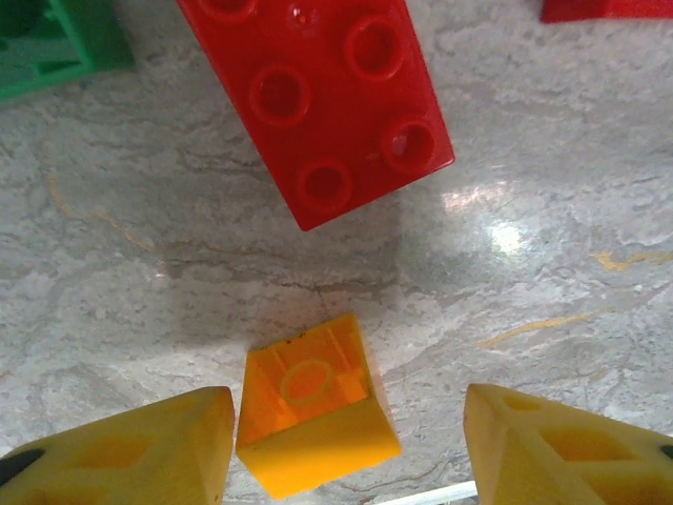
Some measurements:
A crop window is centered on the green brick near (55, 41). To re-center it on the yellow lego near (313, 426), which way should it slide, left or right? right
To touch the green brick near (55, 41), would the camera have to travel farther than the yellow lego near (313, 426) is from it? no
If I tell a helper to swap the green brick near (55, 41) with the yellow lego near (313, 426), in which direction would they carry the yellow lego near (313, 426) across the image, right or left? left
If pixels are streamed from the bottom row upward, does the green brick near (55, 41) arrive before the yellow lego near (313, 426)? no
